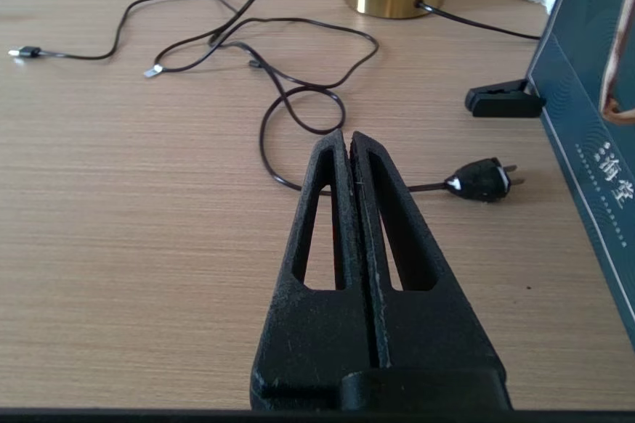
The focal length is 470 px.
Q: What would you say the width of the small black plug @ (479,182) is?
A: My estimate is 3.0 cm.
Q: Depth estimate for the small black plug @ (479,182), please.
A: That's 32.4 cm.
